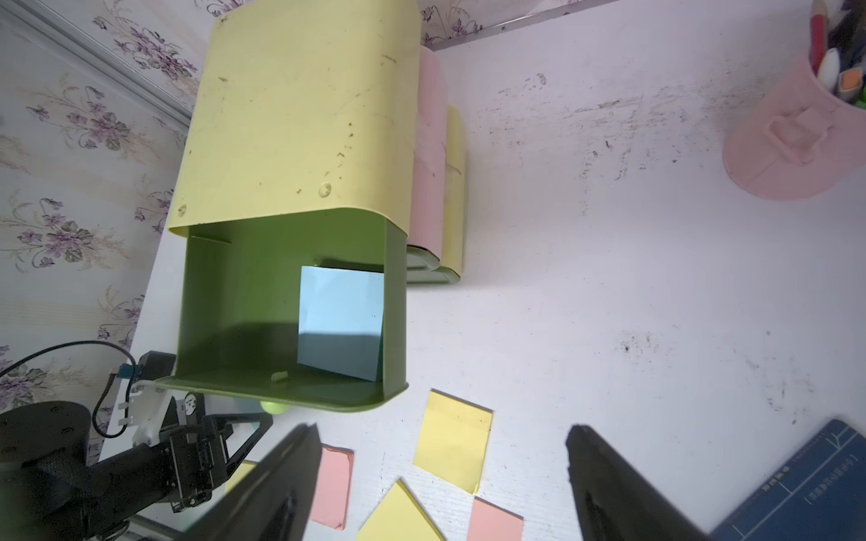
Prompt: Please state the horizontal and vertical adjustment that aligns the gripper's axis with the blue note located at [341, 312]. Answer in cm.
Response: To line the gripper up with the blue note located at [341, 312] in its own frame, it should move 7.6 cm to the left and 4.9 cm down.

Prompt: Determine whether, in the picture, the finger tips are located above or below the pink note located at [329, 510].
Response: The finger tips appear above the pink note located at [329, 510] in the picture.

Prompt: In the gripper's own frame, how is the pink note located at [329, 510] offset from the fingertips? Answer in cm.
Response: Shift 13.0 cm to the left, 32.1 cm down and 14.4 cm forward.

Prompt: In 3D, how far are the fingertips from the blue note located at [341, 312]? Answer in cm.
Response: Around 16.6 cm, I'd say.

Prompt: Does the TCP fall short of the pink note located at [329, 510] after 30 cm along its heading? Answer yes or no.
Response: no

